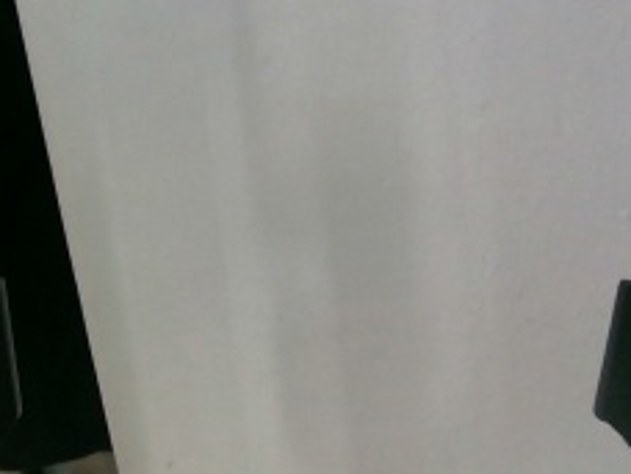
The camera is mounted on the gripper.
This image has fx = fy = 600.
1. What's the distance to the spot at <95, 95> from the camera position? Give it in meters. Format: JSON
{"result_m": 0.190}
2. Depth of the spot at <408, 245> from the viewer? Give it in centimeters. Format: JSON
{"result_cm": 19.0}
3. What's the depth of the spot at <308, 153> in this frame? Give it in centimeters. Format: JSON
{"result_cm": 18.8}
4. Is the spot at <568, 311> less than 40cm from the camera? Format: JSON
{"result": true}
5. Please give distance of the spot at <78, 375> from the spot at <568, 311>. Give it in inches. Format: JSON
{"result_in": 9.2}
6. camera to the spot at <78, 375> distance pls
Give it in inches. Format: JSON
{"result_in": 11.9}
